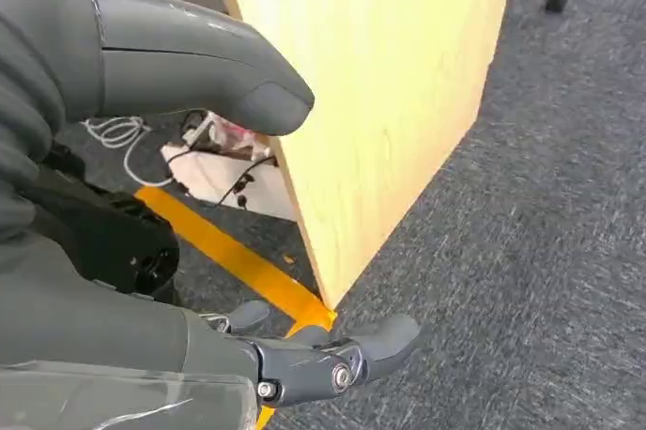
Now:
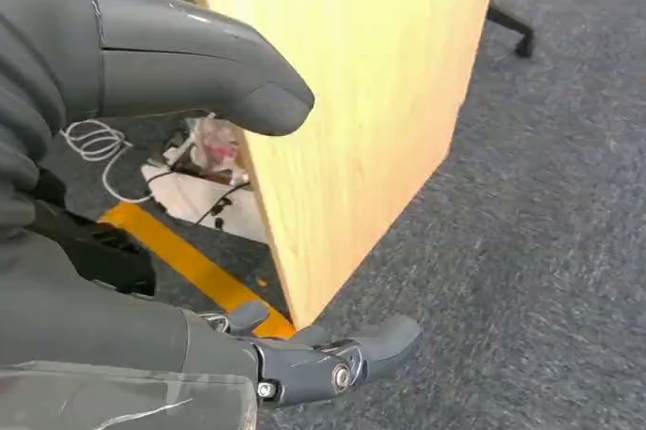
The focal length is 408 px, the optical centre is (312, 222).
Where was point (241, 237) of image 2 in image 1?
[265, 214]
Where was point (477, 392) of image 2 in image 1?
[519, 364]
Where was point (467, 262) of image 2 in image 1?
[502, 229]
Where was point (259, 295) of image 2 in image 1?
[286, 272]
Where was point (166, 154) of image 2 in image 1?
[185, 136]
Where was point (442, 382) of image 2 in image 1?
[481, 354]
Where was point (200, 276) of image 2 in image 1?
[225, 256]
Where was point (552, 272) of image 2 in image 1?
[596, 236]
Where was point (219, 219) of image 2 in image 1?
[241, 197]
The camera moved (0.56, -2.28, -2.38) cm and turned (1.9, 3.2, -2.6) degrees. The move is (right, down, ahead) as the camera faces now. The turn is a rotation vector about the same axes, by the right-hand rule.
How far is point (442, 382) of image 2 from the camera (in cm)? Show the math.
Same point in image 1: (481, 354)
Lens distortion: small
Corrected for the turn = (481, 354) rotated by (-1.9, -3.2, 2.6) degrees = (450, 373)
Disparity in y = 373 - 382 = -9 px, too small to triangulate
Estimated depth ≈ 63.5 cm
